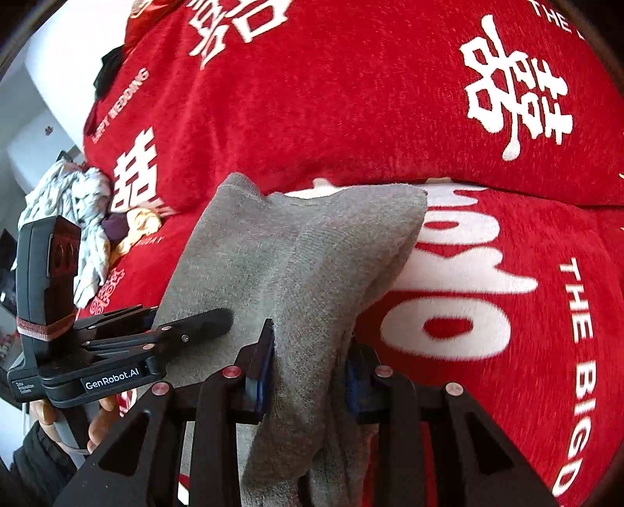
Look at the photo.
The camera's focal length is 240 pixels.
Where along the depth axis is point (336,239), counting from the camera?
11.0 cm
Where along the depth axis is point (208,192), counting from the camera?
50.3 cm
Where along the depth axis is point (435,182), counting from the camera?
31.5 cm
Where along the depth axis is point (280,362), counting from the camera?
9.8 cm
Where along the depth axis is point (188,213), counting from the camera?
59.6 cm
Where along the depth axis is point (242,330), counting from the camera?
15.3 cm
